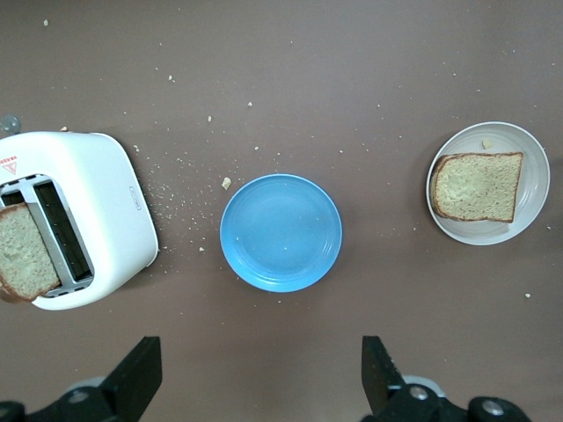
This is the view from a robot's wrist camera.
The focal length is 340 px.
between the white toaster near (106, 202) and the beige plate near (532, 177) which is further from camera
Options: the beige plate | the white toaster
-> the beige plate
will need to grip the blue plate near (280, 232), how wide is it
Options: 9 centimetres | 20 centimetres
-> 20 centimetres
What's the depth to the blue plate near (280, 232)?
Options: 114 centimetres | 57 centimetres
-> 57 centimetres
